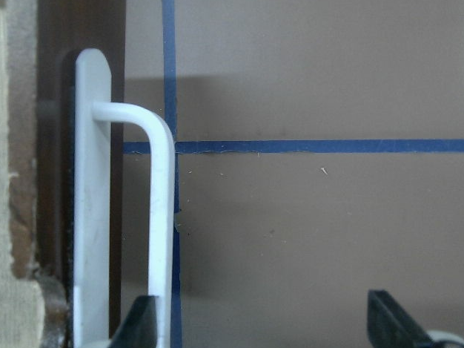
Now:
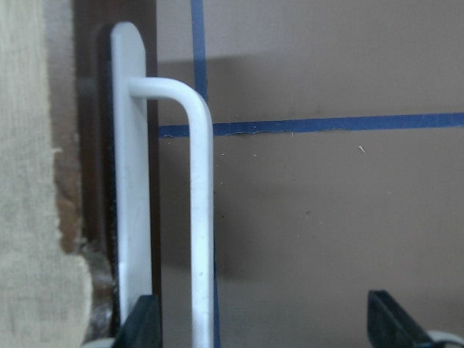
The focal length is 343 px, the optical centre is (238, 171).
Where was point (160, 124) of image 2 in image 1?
[126, 141]
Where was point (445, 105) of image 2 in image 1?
[401, 132]
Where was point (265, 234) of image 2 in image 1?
[230, 252]
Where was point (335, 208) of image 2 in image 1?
[298, 228]
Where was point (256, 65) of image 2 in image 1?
[225, 86]
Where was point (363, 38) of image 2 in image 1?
[327, 65]
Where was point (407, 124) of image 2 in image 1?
[366, 148]
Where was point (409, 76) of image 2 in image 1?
[369, 103]
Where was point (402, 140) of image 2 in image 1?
[361, 164]
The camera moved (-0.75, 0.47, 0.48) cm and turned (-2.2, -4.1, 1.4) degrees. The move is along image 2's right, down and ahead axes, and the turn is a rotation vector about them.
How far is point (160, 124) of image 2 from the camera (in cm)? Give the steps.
Match in image 1: (126, 141)
Lens distortion: small
With the camera's turn undone = (126, 141) rotated by (2.2, 4.1, -1.4) degrees = (151, 131)
Disparity in x = 151 − 160 = -9 px, too small to triangulate
Depth by eye ≈ 31.5 cm
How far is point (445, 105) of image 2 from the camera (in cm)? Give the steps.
Match in image 1: (401, 132)
Lens distortion: small
With the camera's turn undone = (401, 132) rotated by (2.2, 4.1, -1.4) degrees = (432, 112)
Disparity in x = 432 − 445 = -13 px
Pixels from centre = 432 − 238 = 194 px
Depth = (focal length × move right − pixels from centre × move ahead) / disparity = (343 × (-0.75) − 194 × 0.48) / (-13) = (-257.25 − 93.12) / (-13) = -350.37 / (-13) = 27.0 cm
